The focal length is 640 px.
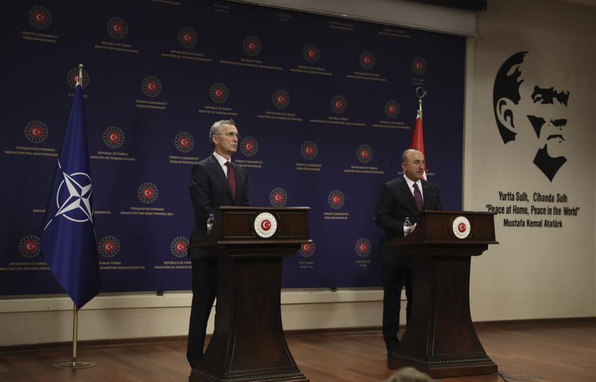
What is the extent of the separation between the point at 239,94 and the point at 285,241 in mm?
2857

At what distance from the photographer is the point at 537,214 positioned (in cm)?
791

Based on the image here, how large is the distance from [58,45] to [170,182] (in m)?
1.56

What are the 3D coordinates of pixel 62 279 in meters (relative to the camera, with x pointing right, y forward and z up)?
(-1.80, 4.87, -0.68)

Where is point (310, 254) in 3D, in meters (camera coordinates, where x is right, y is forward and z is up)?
(0.13, 6.59, -0.66)

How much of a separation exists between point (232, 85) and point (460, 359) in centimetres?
340

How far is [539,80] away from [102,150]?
5.36 m

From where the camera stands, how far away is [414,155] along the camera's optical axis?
5336 millimetres

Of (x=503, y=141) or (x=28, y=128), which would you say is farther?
(x=503, y=141)

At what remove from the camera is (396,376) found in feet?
4.40

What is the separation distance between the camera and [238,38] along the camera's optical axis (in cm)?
636

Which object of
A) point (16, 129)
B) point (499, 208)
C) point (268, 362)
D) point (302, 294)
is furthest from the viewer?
point (499, 208)

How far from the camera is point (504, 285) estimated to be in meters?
7.64

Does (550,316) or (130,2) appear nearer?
(130,2)

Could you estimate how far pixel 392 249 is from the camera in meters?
5.35

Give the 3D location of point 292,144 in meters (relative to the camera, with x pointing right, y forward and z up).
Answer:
(-0.05, 6.59, 0.48)

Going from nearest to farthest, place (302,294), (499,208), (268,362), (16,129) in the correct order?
(268,362)
(16,129)
(302,294)
(499,208)

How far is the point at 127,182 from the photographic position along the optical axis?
5.82m

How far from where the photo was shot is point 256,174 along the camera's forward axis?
20.9 feet

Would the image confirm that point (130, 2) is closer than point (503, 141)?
Yes

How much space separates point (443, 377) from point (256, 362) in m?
1.42

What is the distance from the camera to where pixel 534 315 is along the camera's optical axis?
7805 millimetres

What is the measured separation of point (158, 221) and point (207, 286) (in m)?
1.81
